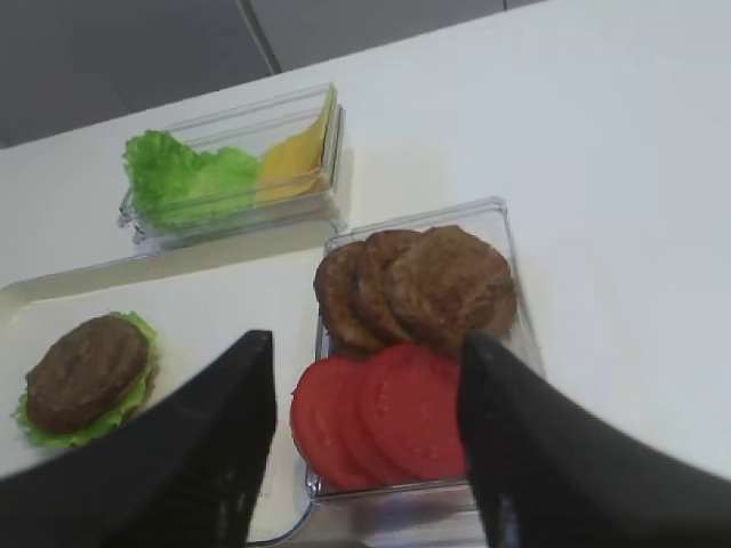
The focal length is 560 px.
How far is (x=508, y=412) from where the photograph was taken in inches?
3.39

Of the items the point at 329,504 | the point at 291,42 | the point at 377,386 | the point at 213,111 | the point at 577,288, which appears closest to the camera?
the point at 329,504

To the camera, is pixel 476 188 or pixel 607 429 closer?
pixel 607 429

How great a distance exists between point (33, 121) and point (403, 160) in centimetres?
79.9

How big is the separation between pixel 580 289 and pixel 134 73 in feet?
2.65

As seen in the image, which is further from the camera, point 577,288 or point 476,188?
point 476,188

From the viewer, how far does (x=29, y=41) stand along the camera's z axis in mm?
882

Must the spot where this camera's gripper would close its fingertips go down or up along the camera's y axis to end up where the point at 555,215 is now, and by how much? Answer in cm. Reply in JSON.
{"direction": "up", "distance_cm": 5.7}

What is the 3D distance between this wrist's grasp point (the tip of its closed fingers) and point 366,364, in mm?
218

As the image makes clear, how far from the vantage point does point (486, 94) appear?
56.9cm

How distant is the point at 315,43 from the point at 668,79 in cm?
52.0

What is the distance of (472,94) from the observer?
0.58 meters

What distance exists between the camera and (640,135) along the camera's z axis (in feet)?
1.52

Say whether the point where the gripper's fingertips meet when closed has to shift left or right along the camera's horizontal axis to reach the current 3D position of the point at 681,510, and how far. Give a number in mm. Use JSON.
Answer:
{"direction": "right", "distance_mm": 30}

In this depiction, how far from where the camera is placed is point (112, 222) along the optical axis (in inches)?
24.43

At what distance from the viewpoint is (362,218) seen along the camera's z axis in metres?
0.50

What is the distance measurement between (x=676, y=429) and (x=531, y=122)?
30.4cm

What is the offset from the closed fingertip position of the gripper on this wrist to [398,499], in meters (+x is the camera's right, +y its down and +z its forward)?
(0.016, 0.103, 0.173)

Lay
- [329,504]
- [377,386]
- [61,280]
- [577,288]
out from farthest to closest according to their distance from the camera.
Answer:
[61,280] → [577,288] → [377,386] → [329,504]

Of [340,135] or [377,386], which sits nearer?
[377,386]

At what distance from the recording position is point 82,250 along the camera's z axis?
599 mm

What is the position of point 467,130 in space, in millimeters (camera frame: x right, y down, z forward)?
(95, -121, 537)

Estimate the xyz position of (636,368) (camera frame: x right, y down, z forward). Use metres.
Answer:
(0.159, 0.066, 0.334)

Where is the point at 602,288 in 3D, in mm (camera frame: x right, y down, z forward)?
(157, 21, 377)

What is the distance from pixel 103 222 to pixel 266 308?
283mm

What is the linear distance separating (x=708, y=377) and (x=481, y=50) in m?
0.44

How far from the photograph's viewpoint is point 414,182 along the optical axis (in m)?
0.51
